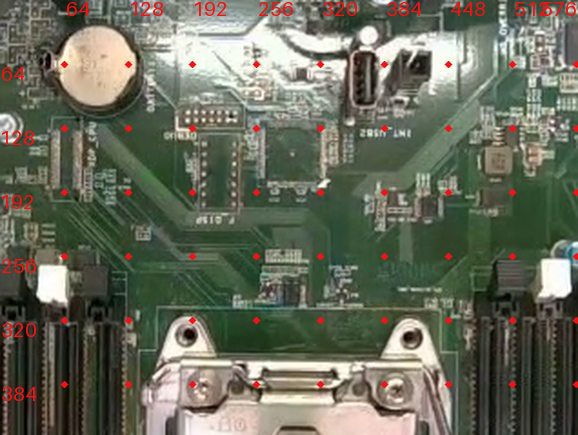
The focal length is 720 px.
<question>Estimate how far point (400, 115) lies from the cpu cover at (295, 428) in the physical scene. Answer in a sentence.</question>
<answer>The distance is about 82 millimetres.</answer>
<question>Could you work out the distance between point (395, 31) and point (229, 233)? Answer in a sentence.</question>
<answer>The distance is about 66 millimetres.</answer>
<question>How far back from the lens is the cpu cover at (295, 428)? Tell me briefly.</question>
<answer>170 millimetres.</answer>
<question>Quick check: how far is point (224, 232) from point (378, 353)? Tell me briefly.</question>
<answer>About 49 millimetres.</answer>
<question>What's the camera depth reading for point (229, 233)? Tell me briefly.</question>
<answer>182 millimetres or so.</answer>
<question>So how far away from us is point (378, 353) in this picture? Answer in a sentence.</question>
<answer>That's 179 millimetres.</answer>
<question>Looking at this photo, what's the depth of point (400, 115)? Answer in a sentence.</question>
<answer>It's roughly 186 millimetres from the lens.</answer>
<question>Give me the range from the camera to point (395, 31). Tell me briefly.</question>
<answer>189 millimetres or so.</answer>
